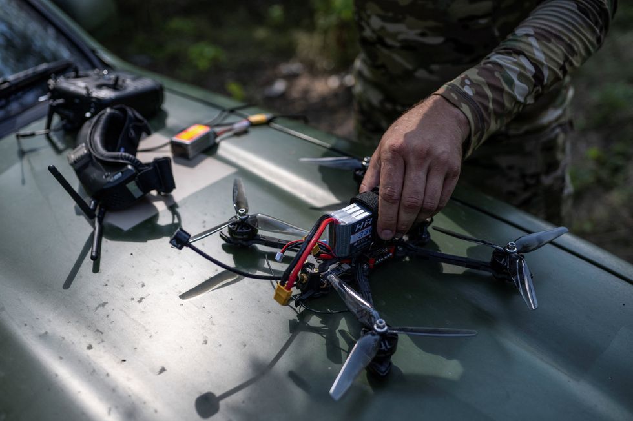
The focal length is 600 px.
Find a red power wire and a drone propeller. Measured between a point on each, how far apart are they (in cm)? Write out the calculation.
Red power wire: at (307, 253), depth ~ 57.7 cm
Drone propeller: at (372, 335), depth ~ 53.9 cm
Gap across the image ~ 9.3 cm
Depth gap = 57.7 - 53.9 = 3.8 cm
Straight-line distance = sqrt(gap across the image**2 + depth gap**2) = sqrt(9.3**2 + 3.8**2) = 10.0 cm
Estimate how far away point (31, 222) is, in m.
0.720
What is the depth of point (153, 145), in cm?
87.6
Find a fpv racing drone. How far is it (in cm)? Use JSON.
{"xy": [357, 266], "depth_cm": 62.9}
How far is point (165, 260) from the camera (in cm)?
66.2
